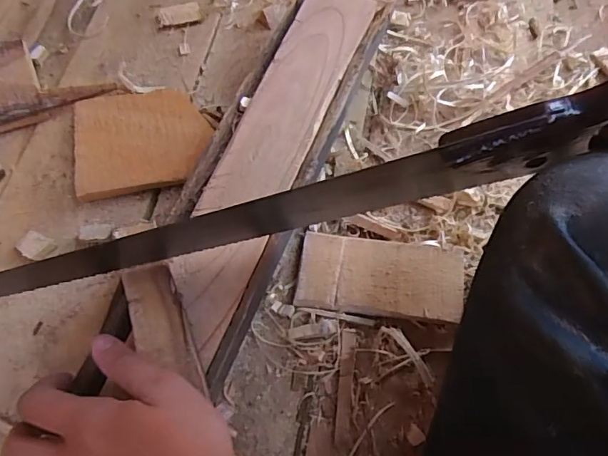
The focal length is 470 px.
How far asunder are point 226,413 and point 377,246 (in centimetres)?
17.1

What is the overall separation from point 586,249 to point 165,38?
41.6cm

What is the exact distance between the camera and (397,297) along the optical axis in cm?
37.0

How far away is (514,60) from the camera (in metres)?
0.476

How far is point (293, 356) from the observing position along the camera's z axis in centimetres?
36.3

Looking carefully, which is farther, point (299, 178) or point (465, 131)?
point (299, 178)

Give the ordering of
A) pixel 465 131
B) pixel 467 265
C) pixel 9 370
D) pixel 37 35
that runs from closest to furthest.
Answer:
pixel 465 131, pixel 9 370, pixel 467 265, pixel 37 35

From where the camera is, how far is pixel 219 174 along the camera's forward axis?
354 mm

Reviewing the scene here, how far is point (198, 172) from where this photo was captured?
0.365 meters

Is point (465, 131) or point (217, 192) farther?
point (217, 192)

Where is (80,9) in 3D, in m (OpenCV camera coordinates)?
(-0.227, -0.222, 0.481)

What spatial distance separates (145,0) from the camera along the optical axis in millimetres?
484

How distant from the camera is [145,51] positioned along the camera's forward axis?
0.458 meters

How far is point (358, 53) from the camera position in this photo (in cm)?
39.9

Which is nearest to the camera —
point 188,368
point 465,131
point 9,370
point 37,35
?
point 465,131

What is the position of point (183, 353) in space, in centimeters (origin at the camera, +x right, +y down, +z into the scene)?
(-7.5, 7.8, 29.4)

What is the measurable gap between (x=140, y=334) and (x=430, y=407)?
0.216m

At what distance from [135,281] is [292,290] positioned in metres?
0.126

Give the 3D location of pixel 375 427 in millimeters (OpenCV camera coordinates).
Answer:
(53, 149, 352)

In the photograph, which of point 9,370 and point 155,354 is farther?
point 9,370

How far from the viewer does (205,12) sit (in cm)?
47.6

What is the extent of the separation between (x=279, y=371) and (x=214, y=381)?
0.071 m

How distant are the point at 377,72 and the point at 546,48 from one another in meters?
0.181
